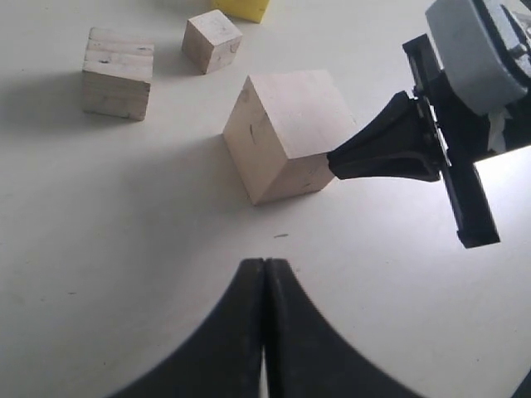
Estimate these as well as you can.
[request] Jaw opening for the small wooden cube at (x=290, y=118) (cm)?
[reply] about 11.3 centimetres
